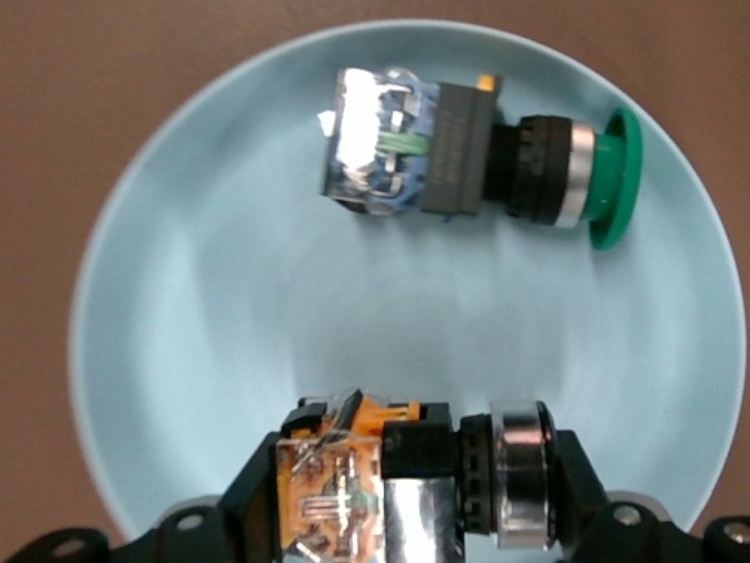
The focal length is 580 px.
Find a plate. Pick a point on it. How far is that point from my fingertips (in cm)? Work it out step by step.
Where the fingertips would meet: pixel (423, 454), depth ~ 16.4 cm
Plate: pixel (235, 295), depth ~ 17.1 cm
Ahead = object depth - fingertip depth = 17.1 - 16.4 = 0.7 cm
Right of the fingertips ~ -5.6 cm
Down from the fingertips ~ -4.4 cm
Distance = sqrt(ahead**2 + right**2 + down**2) = sqrt(0.7**2 + (-5.6)**2 + (-4.4)**2) = 7.2 cm
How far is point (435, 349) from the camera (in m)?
0.175
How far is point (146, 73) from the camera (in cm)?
16.9
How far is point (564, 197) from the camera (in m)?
0.148
